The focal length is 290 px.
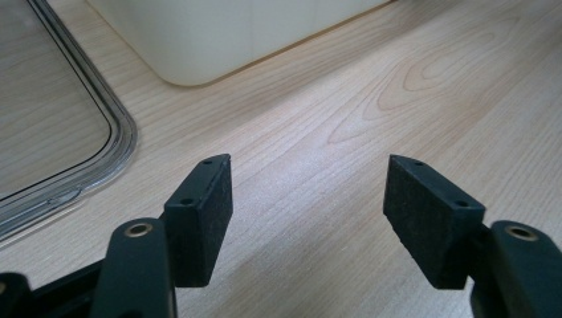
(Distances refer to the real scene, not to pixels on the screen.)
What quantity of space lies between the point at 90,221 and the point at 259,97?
0.11 meters

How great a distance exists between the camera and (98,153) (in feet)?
0.47

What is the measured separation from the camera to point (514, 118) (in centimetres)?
18.0

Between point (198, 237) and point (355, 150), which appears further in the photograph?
point (355, 150)

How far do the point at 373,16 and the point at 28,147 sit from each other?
0.871 feet

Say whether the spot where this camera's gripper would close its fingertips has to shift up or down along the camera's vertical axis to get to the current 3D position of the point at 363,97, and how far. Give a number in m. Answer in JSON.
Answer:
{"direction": "up", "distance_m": 0.048}

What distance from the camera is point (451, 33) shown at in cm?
24.1

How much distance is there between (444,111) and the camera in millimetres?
181

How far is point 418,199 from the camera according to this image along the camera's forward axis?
8.0 centimetres

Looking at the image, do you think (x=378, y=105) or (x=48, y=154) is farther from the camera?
(x=378, y=105)

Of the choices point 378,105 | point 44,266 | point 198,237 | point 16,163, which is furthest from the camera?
point 378,105

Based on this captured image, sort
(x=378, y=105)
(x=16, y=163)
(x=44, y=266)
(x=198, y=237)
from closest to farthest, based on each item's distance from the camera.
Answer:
(x=198, y=237)
(x=44, y=266)
(x=16, y=163)
(x=378, y=105)

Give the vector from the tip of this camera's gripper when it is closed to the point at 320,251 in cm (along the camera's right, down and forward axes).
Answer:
(0.7, 3.2, 1.0)

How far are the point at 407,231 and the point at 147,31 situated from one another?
0.519ft

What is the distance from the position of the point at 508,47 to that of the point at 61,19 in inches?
14.12

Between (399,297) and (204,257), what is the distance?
84 mm

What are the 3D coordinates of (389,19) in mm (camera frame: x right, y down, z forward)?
(95, -124, 252)

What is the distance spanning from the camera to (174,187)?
0.14 metres

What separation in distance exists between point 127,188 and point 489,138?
0.20 m

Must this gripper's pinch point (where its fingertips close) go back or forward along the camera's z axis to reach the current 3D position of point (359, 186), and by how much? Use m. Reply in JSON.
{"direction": "forward", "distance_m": 0.031}

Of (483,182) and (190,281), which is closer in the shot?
(190,281)

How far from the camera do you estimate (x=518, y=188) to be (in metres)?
0.15

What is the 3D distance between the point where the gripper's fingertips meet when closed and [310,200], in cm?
2.8

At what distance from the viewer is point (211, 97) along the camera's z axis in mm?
179

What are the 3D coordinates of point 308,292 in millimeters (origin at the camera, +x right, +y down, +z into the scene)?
(11, 52, 113)

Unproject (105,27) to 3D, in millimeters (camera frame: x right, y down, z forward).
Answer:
(-137, -103, 222)

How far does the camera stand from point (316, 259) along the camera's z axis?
12.2 cm
